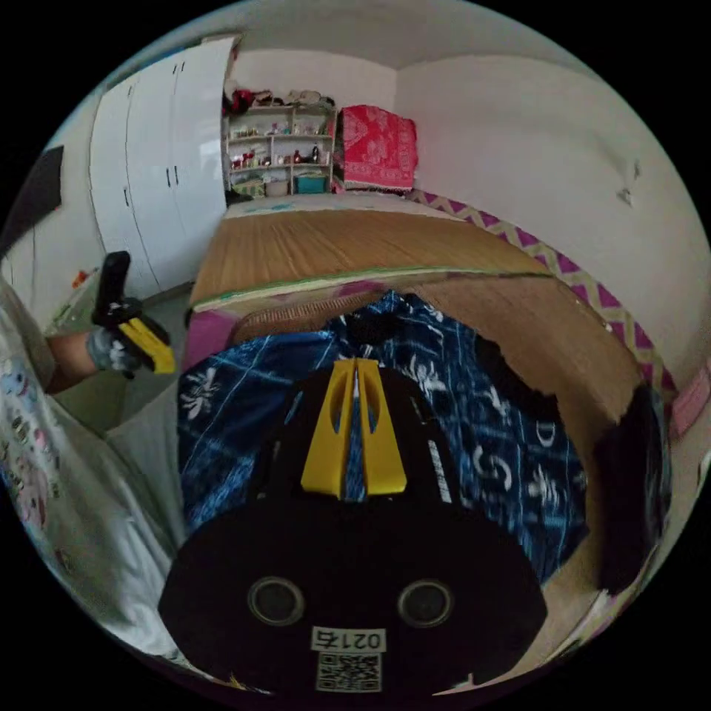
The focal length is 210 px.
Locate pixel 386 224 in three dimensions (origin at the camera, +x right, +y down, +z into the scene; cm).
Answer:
(15.6, -77.1, 103.0)

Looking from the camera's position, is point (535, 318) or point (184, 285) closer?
point (535, 318)

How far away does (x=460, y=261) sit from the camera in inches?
30.81

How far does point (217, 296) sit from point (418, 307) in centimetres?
49.7

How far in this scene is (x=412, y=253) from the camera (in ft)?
2.454

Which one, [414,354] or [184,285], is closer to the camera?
[414,354]

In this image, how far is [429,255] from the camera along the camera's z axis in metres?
0.755

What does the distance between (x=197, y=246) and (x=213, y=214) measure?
0.373m

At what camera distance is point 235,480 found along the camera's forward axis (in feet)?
0.740

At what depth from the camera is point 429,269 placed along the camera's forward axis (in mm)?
658

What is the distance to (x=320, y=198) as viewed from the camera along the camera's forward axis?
165.2cm

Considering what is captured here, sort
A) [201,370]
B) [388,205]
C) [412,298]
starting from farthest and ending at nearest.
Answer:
[388,205] → [412,298] → [201,370]

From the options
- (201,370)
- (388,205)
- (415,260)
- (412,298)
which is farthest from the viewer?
(388,205)

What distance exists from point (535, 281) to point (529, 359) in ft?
2.710

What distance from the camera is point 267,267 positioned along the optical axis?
0.567 metres

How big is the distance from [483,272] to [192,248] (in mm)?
2538

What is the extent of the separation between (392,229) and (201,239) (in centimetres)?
199.2

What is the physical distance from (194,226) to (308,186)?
1.485 m

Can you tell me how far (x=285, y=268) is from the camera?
1.874ft

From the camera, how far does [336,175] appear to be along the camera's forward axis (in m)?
1.971

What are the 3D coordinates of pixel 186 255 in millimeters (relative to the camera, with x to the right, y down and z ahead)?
(-1821, -1126, 1592)

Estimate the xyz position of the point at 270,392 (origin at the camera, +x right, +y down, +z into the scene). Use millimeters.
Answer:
(-139, 48, 311)

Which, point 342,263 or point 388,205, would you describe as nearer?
point 342,263
